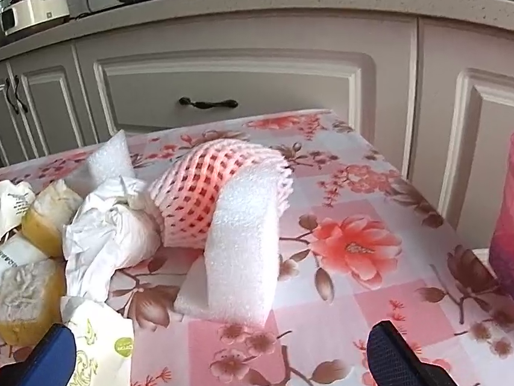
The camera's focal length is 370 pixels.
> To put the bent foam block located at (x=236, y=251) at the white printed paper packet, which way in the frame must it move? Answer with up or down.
down
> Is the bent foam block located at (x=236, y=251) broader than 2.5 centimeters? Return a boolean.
true
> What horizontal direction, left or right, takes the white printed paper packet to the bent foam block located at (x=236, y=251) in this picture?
right
